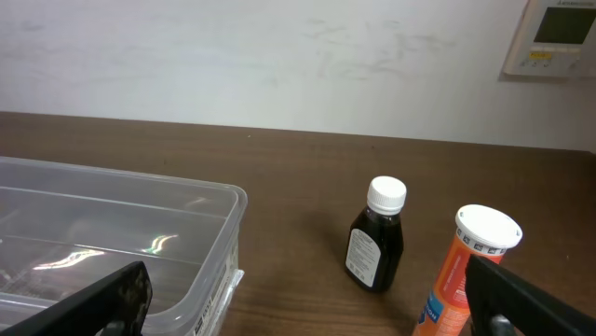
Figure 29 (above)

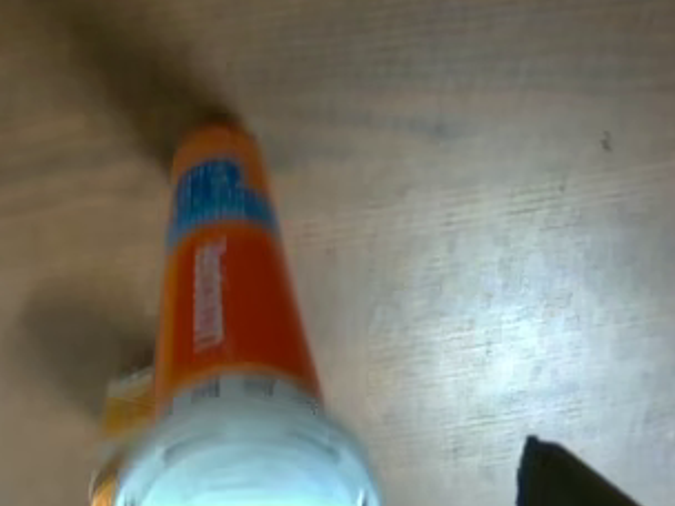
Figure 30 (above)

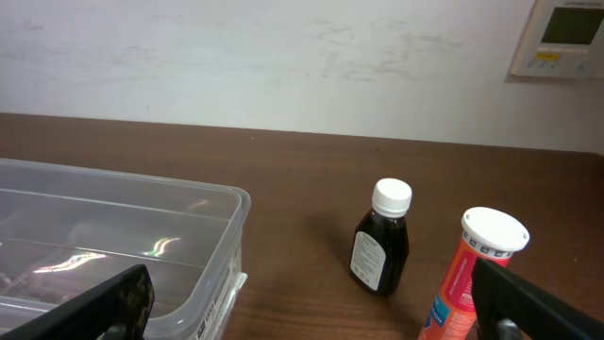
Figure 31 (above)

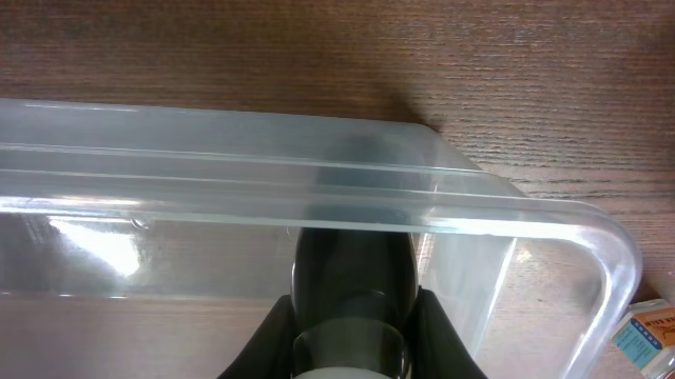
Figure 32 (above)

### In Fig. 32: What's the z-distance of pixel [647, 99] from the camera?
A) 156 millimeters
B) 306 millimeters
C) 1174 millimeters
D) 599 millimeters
A

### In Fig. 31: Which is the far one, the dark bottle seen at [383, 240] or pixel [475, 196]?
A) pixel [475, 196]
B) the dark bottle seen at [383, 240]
A

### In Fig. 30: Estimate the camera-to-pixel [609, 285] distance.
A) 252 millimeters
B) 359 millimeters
A

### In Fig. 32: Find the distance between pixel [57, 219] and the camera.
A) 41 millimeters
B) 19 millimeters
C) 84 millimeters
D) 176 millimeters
D

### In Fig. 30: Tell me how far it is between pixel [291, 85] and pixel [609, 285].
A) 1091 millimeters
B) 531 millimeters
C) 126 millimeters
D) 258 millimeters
C

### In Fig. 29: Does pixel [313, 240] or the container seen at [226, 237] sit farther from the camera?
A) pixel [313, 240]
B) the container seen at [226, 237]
A

